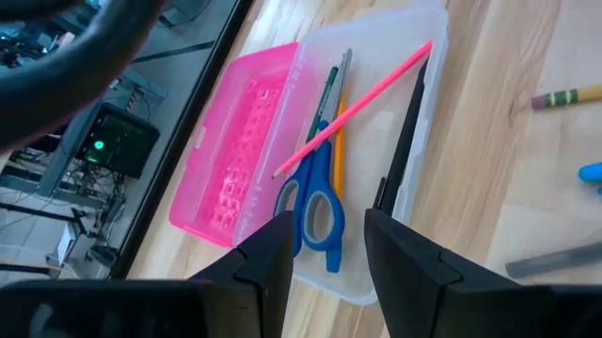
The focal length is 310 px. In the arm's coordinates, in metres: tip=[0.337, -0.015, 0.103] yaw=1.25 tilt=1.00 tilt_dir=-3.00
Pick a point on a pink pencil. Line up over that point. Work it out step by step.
Pink pencil: pixel (356, 107)
Spot straight below the gripper: (422, 273)
Gap right in the picture ≈ -0.023 m
Gap up in the picture ≈ 0.132 m
Picture right, in the arm's axes = (cos(yaw), sin(yaw)) = (cos(1.25), sin(1.25)) = (0.315, 0.949)
Picture up, in the arm's axes = (-sin(yaw), cos(yaw)) = (-0.949, 0.315)
Move = gap right × picture right + gap up × picture up = -0.023 × (0.315, 0.949) + 0.132 × (-0.949, 0.315) = (-0.133, 0.020) m
Target = tip + move = (0.337, -0.015) + (-0.133, 0.020) = (0.204, 0.005) m
Distance to move = √((-0.133)² + 0.020²) = 0.134 m
Already lined up (within 0.02 m)? 0.134 ≥ 0.02, so no
